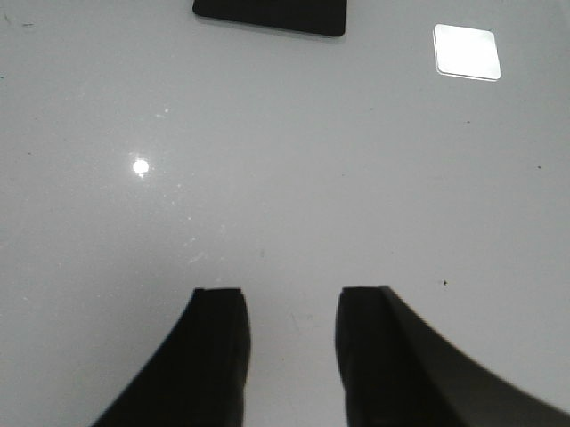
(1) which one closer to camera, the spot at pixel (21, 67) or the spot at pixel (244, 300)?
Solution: The spot at pixel (244, 300)
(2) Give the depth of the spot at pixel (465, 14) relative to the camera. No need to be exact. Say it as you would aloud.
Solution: Five hundred twelve millimetres
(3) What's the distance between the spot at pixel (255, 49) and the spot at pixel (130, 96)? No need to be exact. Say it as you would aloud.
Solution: One hundred thirty-five millimetres
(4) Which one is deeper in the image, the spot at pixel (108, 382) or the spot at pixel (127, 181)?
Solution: The spot at pixel (127, 181)
